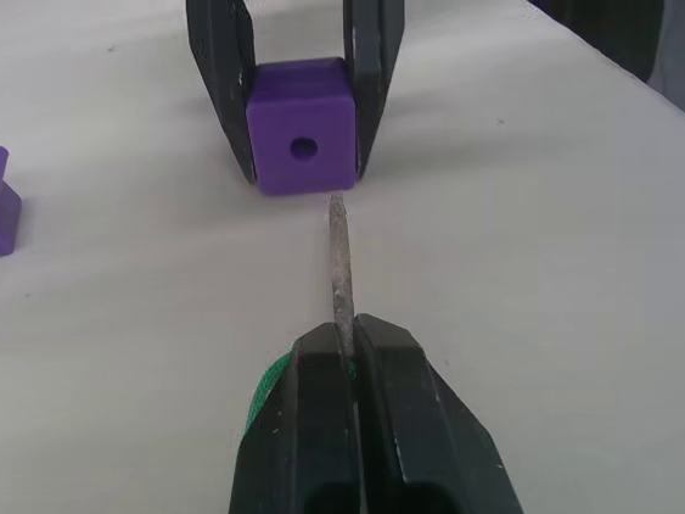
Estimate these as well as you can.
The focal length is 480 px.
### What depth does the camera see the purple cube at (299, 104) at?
12.4 centimetres.

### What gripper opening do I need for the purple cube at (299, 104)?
2.8 centimetres.

